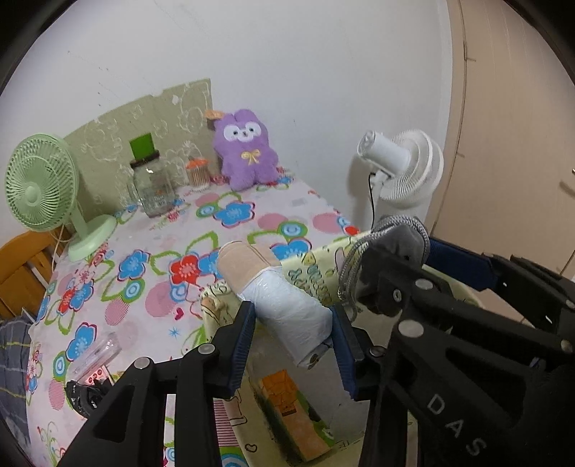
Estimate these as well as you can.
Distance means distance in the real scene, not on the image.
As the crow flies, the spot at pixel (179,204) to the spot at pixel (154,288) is 25.7 centimeters.
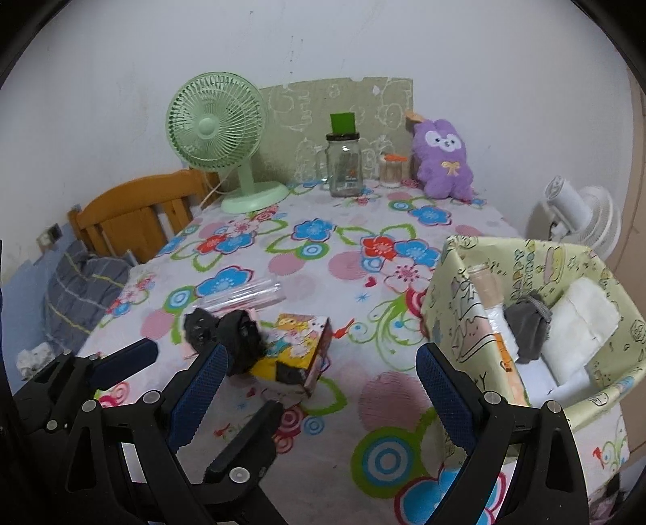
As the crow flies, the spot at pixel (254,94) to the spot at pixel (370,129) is 31.3 centimeters.
